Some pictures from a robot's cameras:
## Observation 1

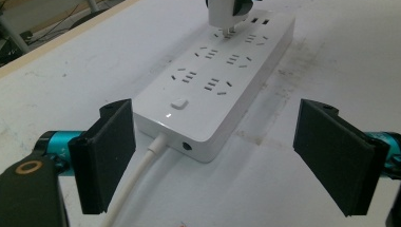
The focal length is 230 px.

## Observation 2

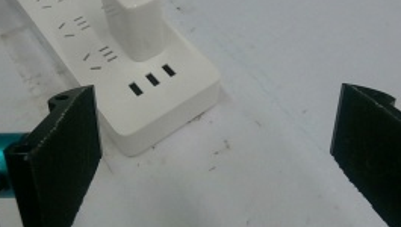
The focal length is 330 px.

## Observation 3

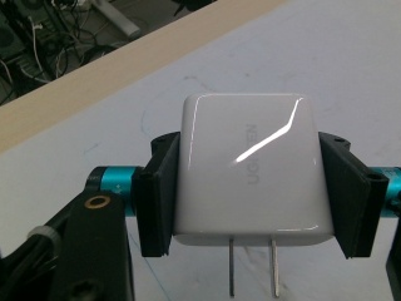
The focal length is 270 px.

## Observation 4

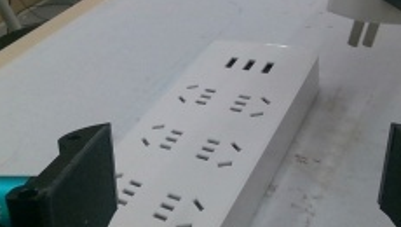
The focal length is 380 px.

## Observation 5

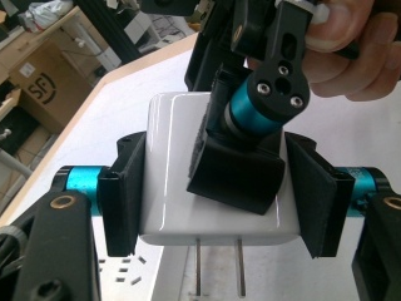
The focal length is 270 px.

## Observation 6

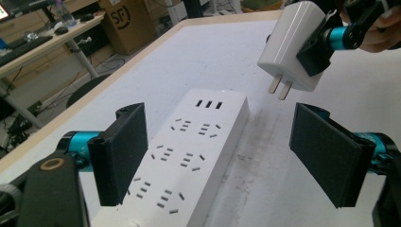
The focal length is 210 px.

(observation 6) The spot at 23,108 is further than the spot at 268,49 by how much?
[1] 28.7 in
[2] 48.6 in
2
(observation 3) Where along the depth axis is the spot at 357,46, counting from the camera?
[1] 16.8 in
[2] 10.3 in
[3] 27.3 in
2
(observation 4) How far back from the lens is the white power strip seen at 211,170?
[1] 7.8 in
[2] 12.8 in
1
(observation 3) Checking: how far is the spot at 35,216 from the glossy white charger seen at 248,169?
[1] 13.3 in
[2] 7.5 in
2
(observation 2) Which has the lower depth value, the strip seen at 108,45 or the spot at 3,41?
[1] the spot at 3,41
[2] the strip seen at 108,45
2
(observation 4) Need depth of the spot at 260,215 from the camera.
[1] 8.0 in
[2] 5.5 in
1
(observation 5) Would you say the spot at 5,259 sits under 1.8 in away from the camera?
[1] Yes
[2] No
2
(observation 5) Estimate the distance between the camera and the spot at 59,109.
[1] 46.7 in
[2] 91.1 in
2
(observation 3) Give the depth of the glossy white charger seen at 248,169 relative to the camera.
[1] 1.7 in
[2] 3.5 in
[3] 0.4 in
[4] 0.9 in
2
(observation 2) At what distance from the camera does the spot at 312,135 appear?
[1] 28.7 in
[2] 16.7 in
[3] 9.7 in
3
